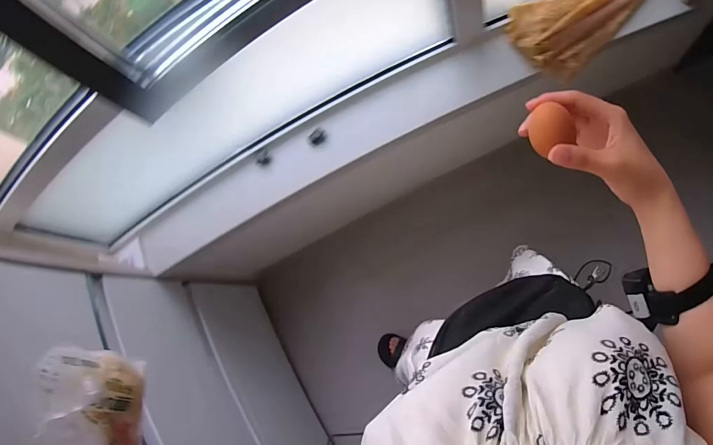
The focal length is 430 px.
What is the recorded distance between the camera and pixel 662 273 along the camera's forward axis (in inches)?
13.06

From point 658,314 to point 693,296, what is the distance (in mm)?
50

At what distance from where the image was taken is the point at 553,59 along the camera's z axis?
32.72 inches

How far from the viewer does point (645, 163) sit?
302mm

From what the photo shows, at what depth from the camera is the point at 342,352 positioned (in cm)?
151.7

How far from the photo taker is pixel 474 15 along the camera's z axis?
0.84 meters

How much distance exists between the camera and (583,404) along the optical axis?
0.21 meters

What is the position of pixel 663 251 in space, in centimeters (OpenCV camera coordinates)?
(28.5, 3.3, 32.4)

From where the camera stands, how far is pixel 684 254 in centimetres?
30.7

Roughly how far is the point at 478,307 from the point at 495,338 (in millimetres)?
161

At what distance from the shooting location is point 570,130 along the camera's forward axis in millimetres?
330

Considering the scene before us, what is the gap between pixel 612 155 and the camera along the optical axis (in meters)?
0.31

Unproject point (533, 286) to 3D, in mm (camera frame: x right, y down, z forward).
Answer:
(233, 89, 531)

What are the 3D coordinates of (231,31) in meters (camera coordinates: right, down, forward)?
(-0.174, -0.231, 0.491)
